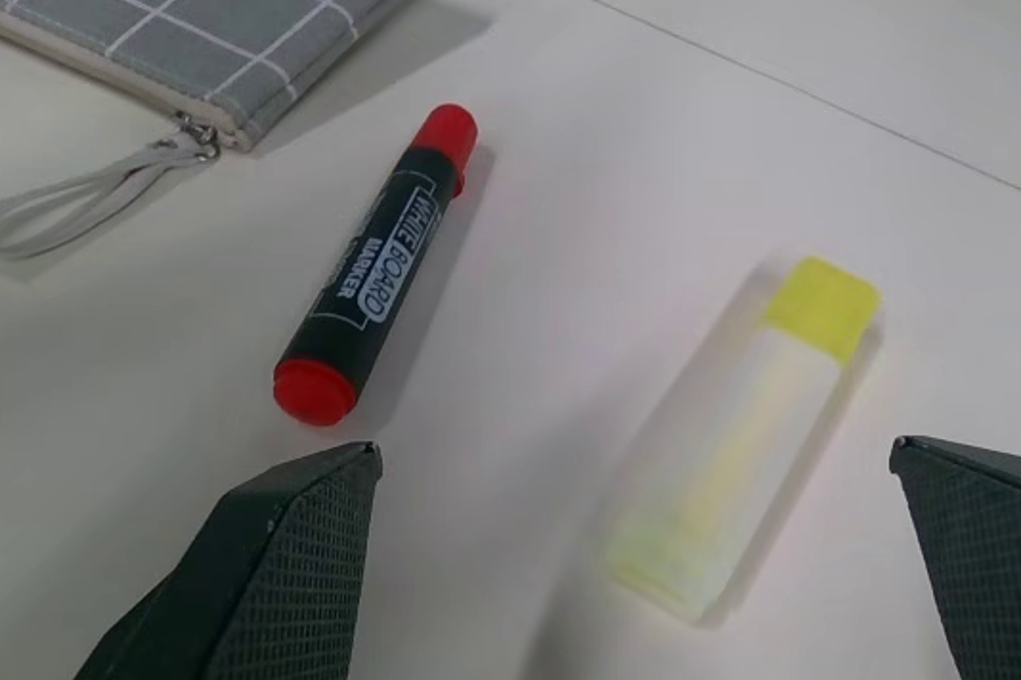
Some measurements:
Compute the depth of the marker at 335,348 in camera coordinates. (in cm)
~16.0 centimetres
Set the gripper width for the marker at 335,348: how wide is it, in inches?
~0.7 inches
